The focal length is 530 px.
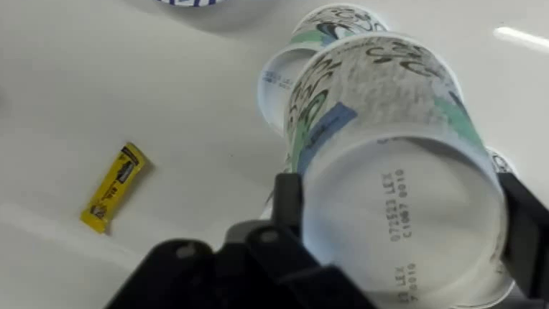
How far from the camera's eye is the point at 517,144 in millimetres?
391

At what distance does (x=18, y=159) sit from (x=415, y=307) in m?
0.497

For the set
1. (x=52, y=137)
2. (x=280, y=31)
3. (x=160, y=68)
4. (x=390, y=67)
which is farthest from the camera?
(x=52, y=137)

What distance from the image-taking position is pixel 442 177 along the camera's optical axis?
14.3 centimetres

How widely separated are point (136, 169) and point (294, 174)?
0.368 metres

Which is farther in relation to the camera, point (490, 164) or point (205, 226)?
point (205, 226)

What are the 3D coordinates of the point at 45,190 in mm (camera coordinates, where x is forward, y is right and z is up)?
(555, -234, -37)

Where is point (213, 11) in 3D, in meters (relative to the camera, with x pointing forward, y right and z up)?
(0.427, -0.049, 0.116)

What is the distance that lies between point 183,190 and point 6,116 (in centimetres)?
19.7

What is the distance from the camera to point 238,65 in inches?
17.22

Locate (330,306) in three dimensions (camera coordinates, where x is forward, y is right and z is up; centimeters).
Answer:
(9.2, 1.0, -2.6)

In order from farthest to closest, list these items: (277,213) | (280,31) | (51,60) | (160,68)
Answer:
(51,60)
(160,68)
(280,31)
(277,213)

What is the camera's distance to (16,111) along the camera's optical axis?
529 mm

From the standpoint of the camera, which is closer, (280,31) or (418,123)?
(418,123)

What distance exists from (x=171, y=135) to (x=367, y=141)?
1.185ft

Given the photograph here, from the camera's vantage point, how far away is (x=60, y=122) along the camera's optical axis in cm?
51.6

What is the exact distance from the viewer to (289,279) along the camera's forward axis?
0.328ft

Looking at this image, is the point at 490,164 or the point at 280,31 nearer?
the point at 490,164

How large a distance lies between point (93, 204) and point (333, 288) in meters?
0.475

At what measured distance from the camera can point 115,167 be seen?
0.509m

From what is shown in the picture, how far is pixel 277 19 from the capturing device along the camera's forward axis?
0.413m

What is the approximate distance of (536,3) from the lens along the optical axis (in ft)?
1.159
